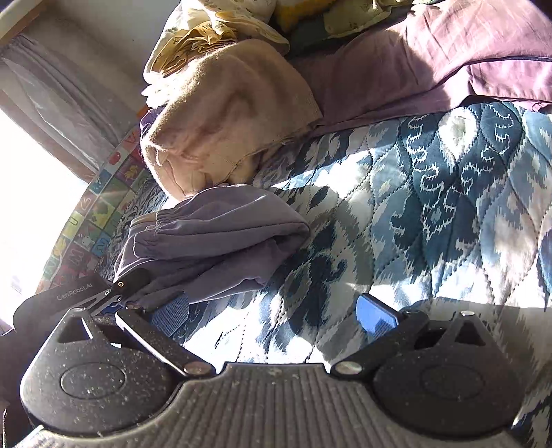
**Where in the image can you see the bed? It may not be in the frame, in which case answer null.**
(431, 193)

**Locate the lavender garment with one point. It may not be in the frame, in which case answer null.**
(214, 234)

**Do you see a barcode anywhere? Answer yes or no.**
no

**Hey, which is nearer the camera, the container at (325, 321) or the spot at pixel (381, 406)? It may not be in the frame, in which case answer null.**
null

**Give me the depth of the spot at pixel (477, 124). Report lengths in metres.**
0.155 m

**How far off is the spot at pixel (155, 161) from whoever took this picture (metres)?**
0.375 m

